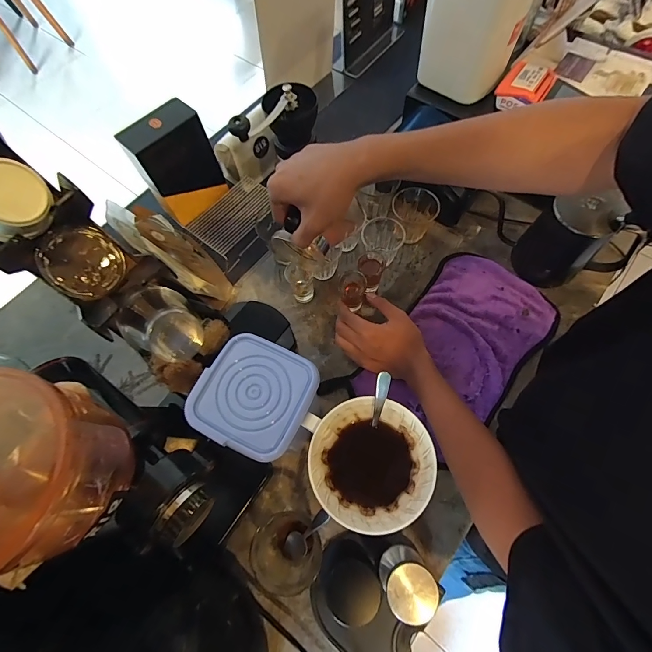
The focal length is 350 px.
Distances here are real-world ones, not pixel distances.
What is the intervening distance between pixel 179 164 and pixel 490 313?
55.8 cm

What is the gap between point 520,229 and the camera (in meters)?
0.612

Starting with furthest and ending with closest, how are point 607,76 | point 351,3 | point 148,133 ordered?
point 351,3
point 607,76
point 148,133

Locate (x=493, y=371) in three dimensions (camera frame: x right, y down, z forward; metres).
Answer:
(0.246, 0.067, 0.510)

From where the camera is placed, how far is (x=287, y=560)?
1.410 feet

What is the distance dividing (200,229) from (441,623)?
137.3cm

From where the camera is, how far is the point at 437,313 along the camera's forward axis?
555 mm

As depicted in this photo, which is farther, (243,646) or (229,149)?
(229,149)

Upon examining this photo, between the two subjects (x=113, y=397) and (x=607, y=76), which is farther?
(x=607, y=76)

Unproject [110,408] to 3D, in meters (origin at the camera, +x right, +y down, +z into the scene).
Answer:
(-0.209, 0.080, 0.337)

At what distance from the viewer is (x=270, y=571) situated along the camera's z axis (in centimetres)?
41.0

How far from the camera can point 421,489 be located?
0.310 meters

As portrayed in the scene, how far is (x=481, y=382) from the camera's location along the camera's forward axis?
1.659 feet

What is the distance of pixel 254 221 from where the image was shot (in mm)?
590

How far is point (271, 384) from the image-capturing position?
1.122ft

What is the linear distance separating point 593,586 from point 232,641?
14.02 inches

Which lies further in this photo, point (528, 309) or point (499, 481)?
point (528, 309)

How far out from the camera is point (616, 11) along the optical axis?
78.9cm

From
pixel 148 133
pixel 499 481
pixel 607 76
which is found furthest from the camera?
pixel 607 76

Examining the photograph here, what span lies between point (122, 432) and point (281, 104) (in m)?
0.504

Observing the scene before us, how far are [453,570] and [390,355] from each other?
0.454 metres

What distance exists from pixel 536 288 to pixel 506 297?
5.3 centimetres

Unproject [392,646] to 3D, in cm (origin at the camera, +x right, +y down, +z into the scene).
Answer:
(7.7, 36.8, 39.8)
